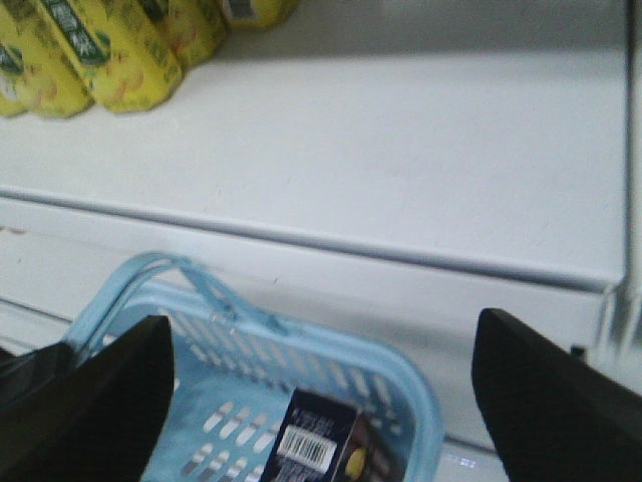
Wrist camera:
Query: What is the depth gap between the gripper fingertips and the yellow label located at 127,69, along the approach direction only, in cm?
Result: Approx. 27.2 cm.
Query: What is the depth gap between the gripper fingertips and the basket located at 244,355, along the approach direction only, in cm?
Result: Approx. 24.6 cm.
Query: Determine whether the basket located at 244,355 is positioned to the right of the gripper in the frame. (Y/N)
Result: N.
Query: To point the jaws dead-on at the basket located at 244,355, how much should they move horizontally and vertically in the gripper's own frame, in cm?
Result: Left: 6.3 cm / down: 17.8 cm.
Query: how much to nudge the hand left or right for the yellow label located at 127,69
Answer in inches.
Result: Left: 5.4 in.
